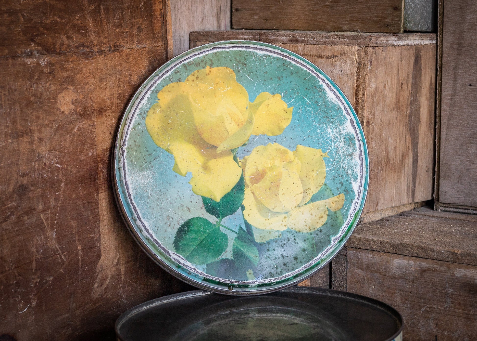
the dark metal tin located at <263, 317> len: 230 millimetres
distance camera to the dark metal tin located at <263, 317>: 593 millimetres
